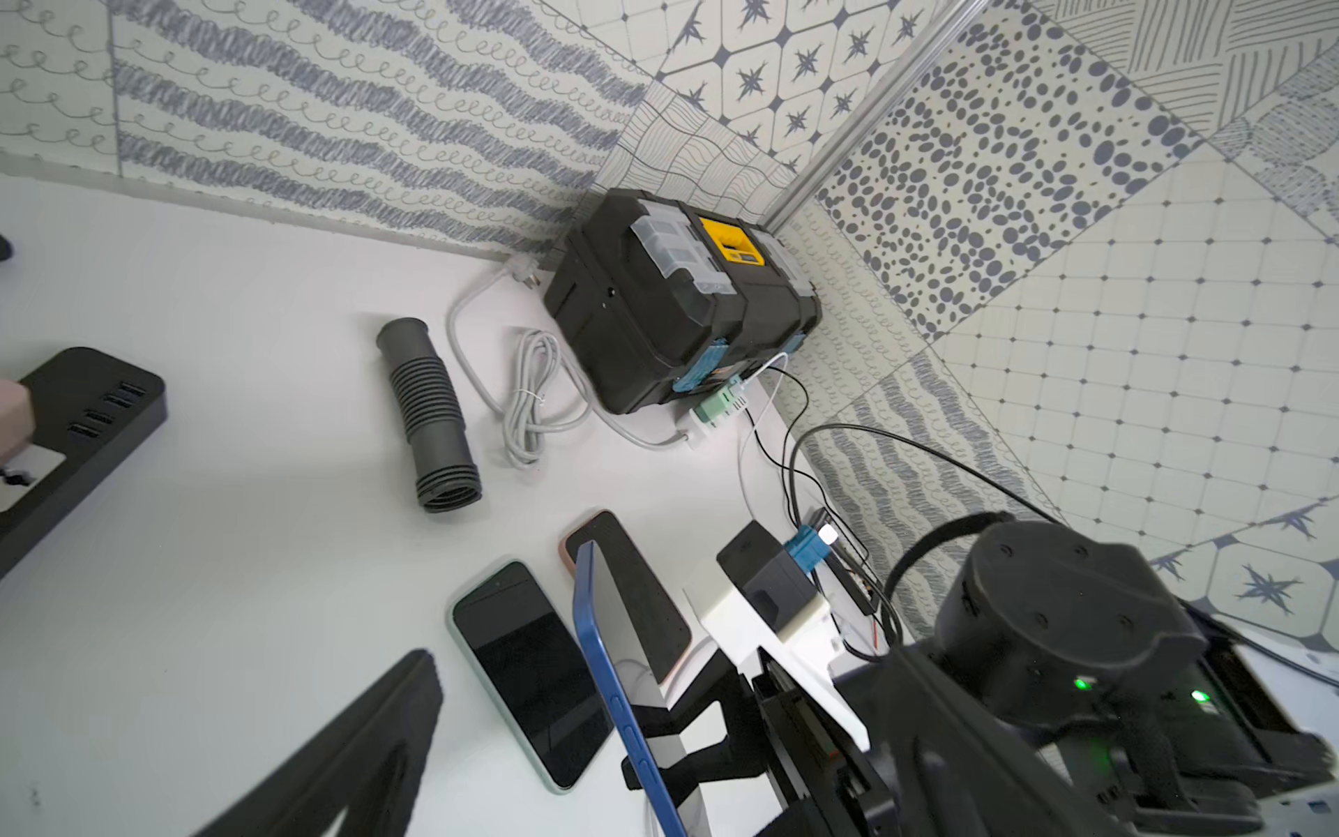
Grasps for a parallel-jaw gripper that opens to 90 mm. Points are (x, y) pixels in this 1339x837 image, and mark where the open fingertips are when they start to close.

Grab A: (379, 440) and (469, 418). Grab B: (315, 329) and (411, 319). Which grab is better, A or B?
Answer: A

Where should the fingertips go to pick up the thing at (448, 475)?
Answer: [[368, 400], [475, 437]]

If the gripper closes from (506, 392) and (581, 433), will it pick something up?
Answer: Yes

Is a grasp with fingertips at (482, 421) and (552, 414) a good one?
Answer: Yes

